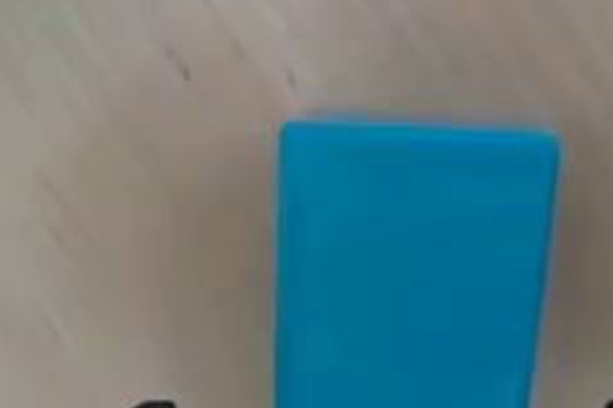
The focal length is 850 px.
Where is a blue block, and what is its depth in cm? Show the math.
Location: (411, 339)
Edge pixels: (272, 340), (537, 352)
Apparent size = √((537 − 272)² + (352 − 340)²) = 265 px
Physical size ≈ 3.3 cm
Distance = focal length × physical size / apparent size = 850 × 3.3 / 265 = 10.6 cm
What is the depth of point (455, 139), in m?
0.099
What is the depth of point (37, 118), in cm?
12.0
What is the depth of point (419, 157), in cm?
10.0
